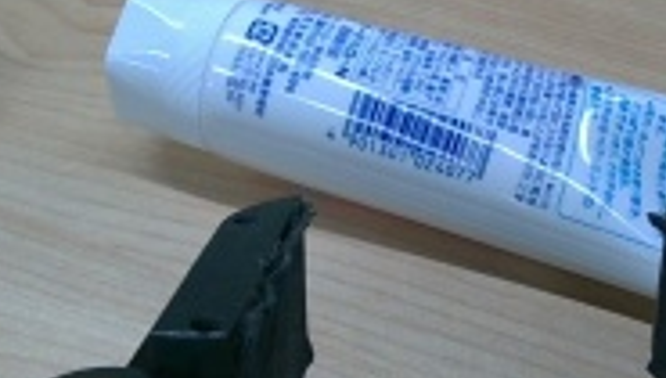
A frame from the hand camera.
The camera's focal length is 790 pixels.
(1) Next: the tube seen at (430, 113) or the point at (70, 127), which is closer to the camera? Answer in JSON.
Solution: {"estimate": "tube seen at (430, 113)"}
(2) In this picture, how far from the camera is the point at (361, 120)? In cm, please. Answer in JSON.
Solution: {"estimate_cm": 16.9}
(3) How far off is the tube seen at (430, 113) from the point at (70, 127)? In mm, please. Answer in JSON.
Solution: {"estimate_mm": 105}
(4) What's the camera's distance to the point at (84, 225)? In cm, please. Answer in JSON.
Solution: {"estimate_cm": 19.9}
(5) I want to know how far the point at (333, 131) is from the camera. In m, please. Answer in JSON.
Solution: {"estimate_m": 0.171}
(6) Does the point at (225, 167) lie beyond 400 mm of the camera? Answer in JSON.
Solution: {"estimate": false}
